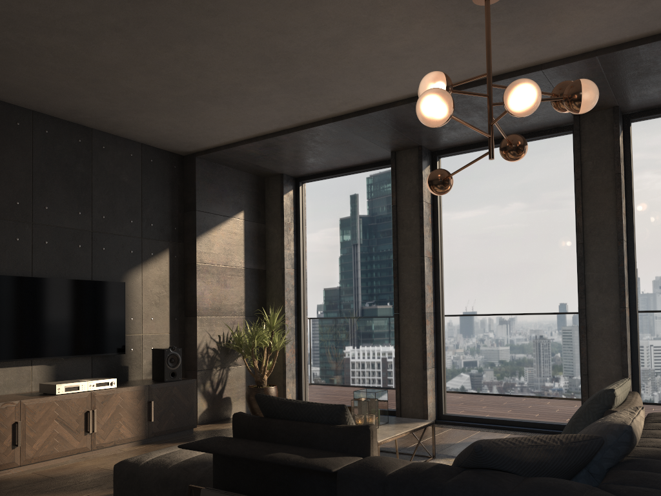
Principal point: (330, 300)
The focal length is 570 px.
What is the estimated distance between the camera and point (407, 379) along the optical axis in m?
6.22

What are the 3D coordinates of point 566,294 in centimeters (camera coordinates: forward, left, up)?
(558, -231, 6)

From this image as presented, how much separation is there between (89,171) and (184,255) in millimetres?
1391

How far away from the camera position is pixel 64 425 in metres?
4.69

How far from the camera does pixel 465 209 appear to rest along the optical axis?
20.3 ft

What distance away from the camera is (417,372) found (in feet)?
20.2

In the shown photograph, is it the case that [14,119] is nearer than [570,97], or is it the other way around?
[570,97]

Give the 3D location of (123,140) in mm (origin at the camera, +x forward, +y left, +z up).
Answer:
(5880, 2134, 1648)

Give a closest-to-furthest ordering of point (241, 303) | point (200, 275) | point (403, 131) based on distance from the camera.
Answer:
point (403, 131), point (200, 275), point (241, 303)

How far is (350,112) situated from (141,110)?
1.89m

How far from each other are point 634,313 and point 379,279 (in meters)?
2.71

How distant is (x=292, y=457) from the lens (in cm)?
229

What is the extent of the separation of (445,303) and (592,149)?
210 cm

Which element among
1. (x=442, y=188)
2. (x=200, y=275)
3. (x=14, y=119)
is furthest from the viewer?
(x=200, y=275)

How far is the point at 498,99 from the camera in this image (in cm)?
489

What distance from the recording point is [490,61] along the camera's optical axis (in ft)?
11.0

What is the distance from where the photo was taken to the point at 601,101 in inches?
196

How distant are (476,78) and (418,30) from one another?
69 centimetres

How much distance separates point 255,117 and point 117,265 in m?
2.03

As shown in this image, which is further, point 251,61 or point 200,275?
point 200,275

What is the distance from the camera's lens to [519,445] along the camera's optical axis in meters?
2.00

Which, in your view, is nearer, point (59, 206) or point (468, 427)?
point (59, 206)

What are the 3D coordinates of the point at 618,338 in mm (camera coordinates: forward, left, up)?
(5073, -2565, -336)
